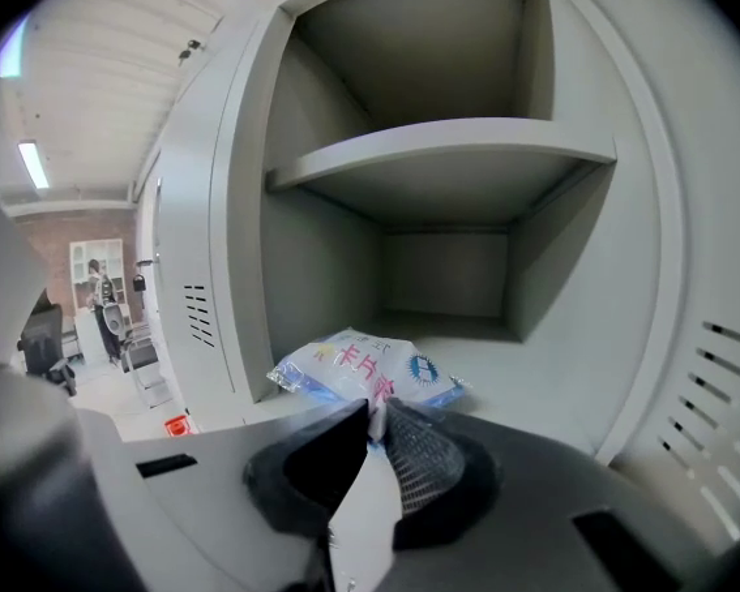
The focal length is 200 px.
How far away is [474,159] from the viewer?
128mm

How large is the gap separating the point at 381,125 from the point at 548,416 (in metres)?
0.556

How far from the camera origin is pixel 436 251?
446mm

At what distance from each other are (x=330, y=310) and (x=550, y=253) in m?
0.305

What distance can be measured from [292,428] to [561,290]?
0.835 ft

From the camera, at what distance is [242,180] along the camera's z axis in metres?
0.123

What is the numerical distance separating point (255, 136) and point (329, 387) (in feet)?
0.652

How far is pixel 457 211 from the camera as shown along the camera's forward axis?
299 millimetres

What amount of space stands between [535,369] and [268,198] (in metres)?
0.344

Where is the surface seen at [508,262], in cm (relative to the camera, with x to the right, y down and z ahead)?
(29.9, -7.4, 37.0)

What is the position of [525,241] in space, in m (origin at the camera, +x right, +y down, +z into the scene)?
(0.257, -0.092, 0.270)

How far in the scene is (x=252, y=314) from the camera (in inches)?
5.64

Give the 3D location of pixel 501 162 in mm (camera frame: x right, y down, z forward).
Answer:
(105, -110, 124)

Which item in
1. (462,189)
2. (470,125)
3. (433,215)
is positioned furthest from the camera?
(433,215)

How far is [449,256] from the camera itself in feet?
1.428

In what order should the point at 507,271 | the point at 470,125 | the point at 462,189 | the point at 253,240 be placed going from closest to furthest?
1. the point at 470,125
2. the point at 253,240
3. the point at 462,189
4. the point at 507,271

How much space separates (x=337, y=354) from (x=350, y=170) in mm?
159

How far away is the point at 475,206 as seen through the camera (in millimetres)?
261

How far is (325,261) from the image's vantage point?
272 mm

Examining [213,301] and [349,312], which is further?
[349,312]

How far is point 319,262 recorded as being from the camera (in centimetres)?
25.9

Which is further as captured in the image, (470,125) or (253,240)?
(253,240)
